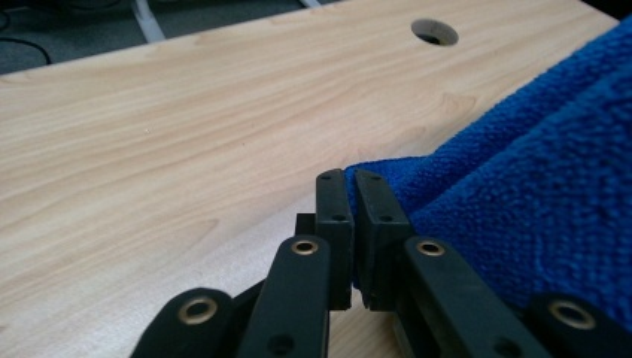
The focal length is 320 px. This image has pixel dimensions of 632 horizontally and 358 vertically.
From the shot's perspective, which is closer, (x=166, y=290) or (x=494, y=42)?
(x=166, y=290)

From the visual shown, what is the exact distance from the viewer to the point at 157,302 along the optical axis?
153 millimetres

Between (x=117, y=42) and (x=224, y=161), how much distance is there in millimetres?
1356

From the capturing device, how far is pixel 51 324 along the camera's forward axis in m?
0.143

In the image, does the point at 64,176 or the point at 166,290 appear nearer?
the point at 166,290

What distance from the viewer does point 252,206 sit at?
7.44 inches

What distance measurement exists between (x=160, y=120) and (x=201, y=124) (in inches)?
1.10

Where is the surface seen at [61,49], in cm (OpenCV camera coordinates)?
(-93.3, -47.4, 117.6)

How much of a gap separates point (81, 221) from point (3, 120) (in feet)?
0.321

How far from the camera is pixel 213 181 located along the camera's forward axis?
196mm

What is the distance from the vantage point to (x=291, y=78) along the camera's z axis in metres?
0.260

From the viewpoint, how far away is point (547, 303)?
56 millimetres

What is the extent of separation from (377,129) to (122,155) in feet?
0.560

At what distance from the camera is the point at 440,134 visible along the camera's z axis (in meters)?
0.242

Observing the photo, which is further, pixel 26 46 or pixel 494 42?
pixel 26 46

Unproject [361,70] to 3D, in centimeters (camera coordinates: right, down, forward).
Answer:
(3.8, -9.3, 27.6)

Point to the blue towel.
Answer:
(537,217)

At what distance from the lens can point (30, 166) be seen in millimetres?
186
